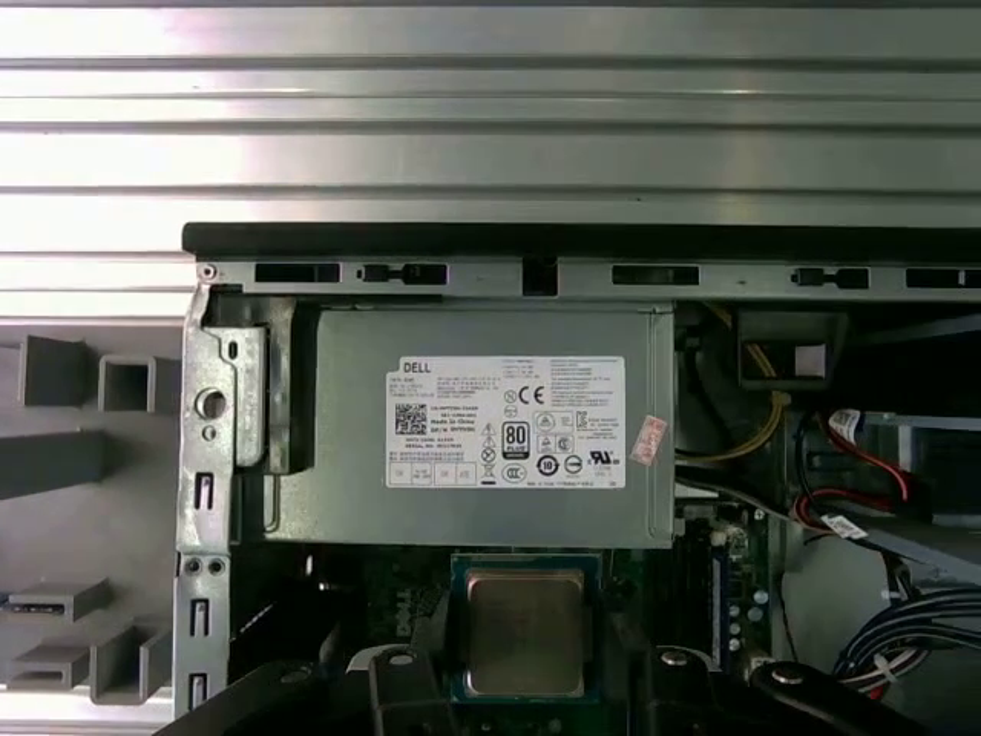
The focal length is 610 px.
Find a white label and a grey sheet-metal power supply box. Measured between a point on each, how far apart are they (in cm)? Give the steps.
White label: pixel (515, 420), depth ≈ 19.7 cm
Grey sheet-metal power supply box: pixel (475, 425), depth ≈ 19.7 cm
Gap across the image ≈ 1.3 cm
Depth gap = 19.7 - 19.7 = 0.0 cm
Straight-line distance = √(gap across the image² + depth gap²) = √(1.3² + 0.0²) = 1.3 cm
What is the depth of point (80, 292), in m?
0.362
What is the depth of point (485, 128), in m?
0.362
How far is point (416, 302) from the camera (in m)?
0.197
